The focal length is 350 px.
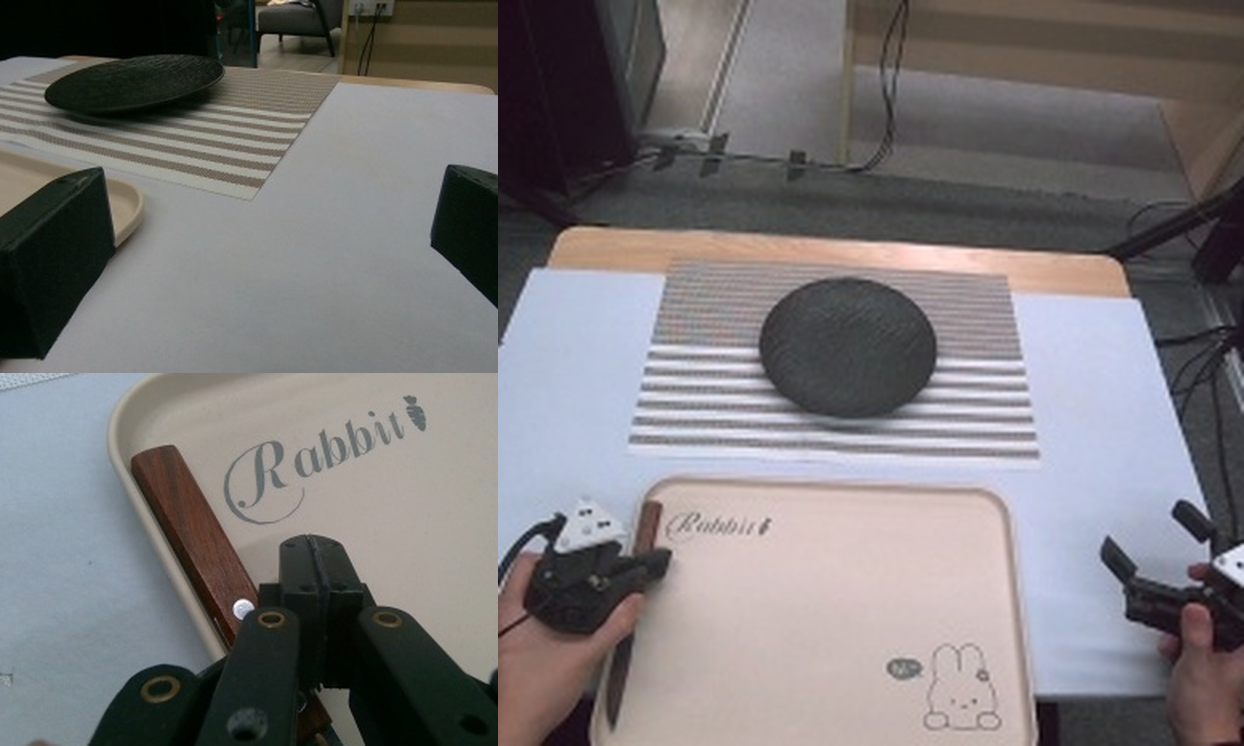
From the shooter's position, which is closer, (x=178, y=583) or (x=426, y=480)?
(x=178, y=583)

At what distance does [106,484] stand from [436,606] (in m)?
0.121

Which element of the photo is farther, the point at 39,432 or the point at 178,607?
the point at 39,432

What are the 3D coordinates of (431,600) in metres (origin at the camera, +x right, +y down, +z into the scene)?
(0.063, 0.014, 0.115)

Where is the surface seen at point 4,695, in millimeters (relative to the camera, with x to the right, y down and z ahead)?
(-64, 36, 96)

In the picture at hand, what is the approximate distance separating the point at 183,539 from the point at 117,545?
27 millimetres

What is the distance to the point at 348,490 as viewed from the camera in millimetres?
128

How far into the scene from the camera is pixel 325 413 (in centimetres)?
14.1

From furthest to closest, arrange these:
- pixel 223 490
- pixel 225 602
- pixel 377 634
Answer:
pixel 223 490 > pixel 225 602 > pixel 377 634

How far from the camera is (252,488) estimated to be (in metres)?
0.124

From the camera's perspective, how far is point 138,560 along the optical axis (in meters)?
0.113

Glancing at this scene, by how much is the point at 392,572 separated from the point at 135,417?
10.4 centimetres

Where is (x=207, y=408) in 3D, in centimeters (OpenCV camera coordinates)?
(-1.6, -5.8, 13.6)

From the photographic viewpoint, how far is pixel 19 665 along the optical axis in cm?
9.9

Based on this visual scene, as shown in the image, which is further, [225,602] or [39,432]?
[39,432]

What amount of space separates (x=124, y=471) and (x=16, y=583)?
0.046 meters

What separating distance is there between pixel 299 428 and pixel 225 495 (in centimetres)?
4.4

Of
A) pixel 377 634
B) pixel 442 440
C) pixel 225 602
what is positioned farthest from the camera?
pixel 442 440

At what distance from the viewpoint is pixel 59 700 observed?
0.315ft

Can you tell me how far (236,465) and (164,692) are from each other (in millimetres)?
90

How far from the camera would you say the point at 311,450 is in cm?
13.4

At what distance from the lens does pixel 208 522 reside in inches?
4.13

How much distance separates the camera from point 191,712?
55mm
